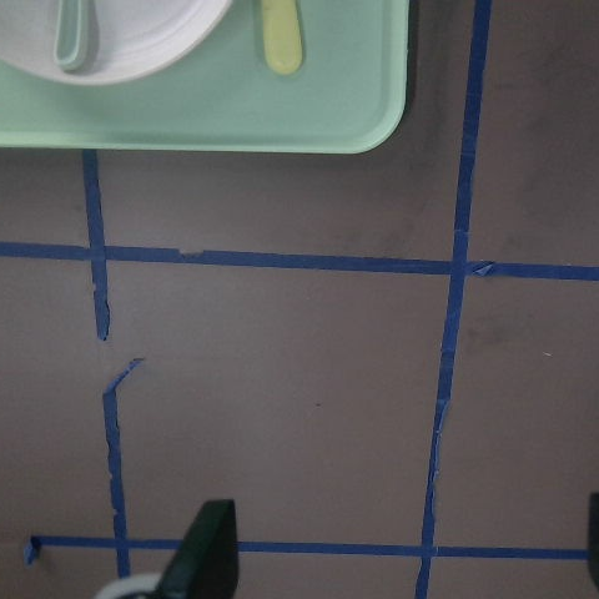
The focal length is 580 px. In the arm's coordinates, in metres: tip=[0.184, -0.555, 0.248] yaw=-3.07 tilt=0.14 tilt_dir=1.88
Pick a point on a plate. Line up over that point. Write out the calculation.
Plate: pixel (136, 36)
Going straight down, the gripper lands at: (374, 301)
Error right in the image ≈ -0.137 m
Error up in the image ≈ 0.169 m
Image right, in the arm's axes = (cos(yaw), sin(yaw)) = (cos(-3.07), sin(-3.07)) = (-0.997, -0.072)
Image up, in the arm's axes = (-sin(yaw), cos(yaw)) = (0.072, -0.997)
Move = error right * image right + error up * image up = -0.137 * (-0.997, -0.072) + 0.169 * (0.072, -0.997) = (0.149, -0.159) m
Goal = tip + move = (0.184, -0.555) + (0.149, -0.159) = (0.333, -0.714) m
Length of the move = sqrt(0.149^2 + (-0.159)^2) = 0.218 m
Lined up before moving (within 0.02 m)? 0.218 >= 0.02, so no
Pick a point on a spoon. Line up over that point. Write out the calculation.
Spoon: pixel (68, 31)
Going straight down, the gripper lands at: (374, 301)
Error right in the image ≈ -0.180 m
Error up in the image ≈ 0.174 m
Image right, in the arm's axes = (cos(yaw), sin(yaw)) = (cos(-3.07), sin(-3.07)) = (-0.997, -0.072)
Image up, in the arm's axes = (-sin(yaw), cos(yaw)) = (0.072, -0.997)
Move = error right * image right + error up * image up = -0.180 * (-0.997, -0.072) + 0.174 * (0.072, -0.997) = (0.192, -0.161) m
Goal = tip + move = (0.184, -0.555) + (0.192, -0.161) = (0.376, -0.716) m
Length of the move = sqrt(0.192^2 + (-0.161)^2) = 0.251 m
Lined up before moving (within 0.02 m)? 0.251 >= 0.02, so no
